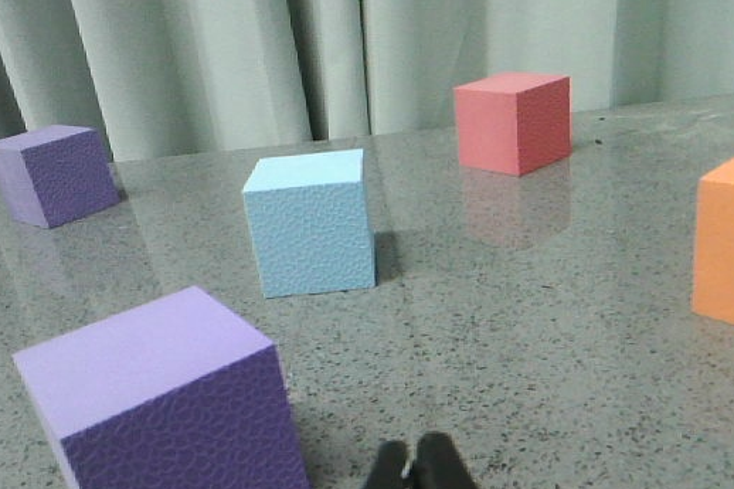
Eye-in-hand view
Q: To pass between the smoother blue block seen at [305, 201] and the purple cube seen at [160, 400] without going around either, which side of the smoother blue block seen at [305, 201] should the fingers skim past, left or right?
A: Left.
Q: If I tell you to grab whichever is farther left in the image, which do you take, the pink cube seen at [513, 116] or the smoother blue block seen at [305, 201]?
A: The smoother blue block.
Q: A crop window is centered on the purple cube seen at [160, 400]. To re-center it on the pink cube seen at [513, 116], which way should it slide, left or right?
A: Right.
